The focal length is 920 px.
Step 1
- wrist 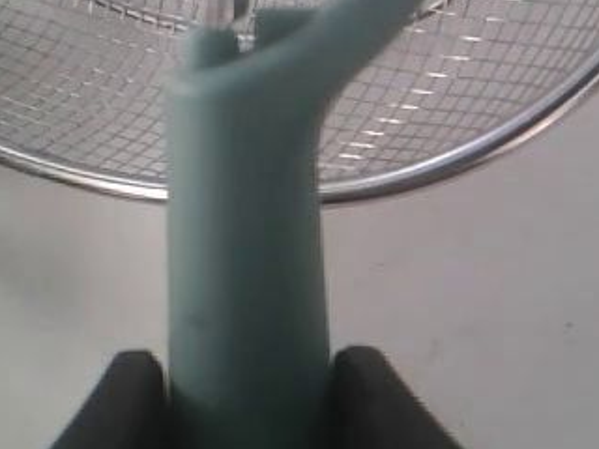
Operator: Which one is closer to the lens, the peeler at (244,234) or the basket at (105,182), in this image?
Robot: The peeler, I think.
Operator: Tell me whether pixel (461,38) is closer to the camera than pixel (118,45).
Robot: Yes
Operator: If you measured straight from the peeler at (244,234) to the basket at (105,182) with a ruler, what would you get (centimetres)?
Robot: They're about 13.7 centimeters apart.
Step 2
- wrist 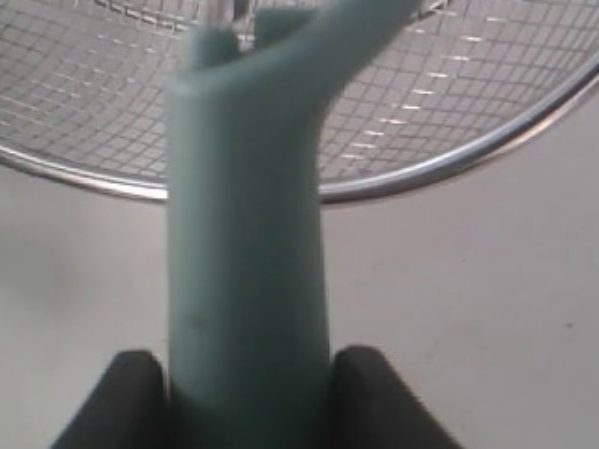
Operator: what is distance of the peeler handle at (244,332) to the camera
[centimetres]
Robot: Somewhere near 10.3 centimeters.
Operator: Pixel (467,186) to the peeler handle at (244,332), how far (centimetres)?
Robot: Straight line: 17.4 centimeters.
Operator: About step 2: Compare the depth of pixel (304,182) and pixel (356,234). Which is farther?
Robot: The farther one is pixel (356,234).
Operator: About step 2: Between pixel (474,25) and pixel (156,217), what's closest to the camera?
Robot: Pixel (474,25), I think.
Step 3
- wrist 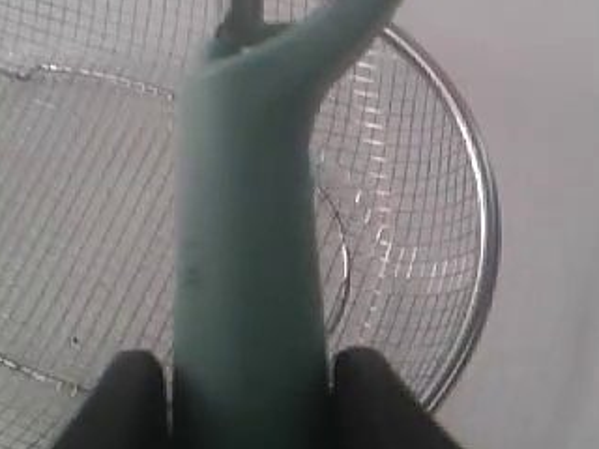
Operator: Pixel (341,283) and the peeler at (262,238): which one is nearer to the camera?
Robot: The peeler at (262,238) is nearer the lens.
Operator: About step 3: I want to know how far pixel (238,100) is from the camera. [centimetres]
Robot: The camera is 11.0 centimeters from pixel (238,100).
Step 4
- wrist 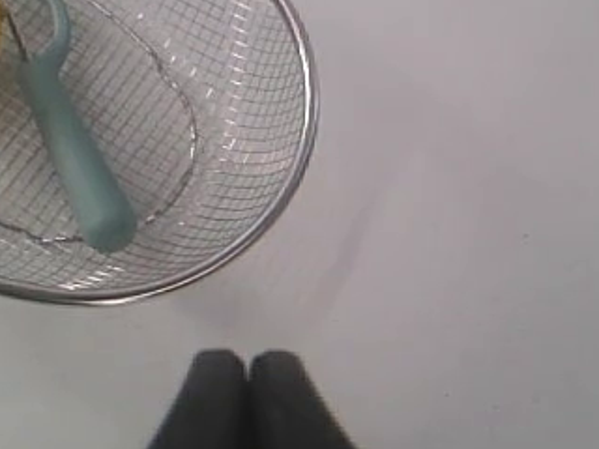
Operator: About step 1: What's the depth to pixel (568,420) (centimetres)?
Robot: The depth is 26.6 centimeters.
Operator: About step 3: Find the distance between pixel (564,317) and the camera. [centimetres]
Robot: Close to 34.1 centimeters.
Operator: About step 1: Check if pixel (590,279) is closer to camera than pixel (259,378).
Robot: No
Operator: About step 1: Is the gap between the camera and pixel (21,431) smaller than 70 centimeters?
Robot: Yes
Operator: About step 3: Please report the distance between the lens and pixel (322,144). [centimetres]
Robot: It's roughly 36.7 centimeters from the lens.
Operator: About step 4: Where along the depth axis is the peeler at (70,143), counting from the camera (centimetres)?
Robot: 40.7 centimeters, roughly.
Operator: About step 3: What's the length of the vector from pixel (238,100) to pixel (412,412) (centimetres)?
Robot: About 4.1 centimeters, straight-line.
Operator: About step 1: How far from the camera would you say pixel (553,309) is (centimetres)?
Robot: It's roughly 26.3 centimeters from the lens.
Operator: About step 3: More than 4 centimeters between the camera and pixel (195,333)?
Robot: Yes
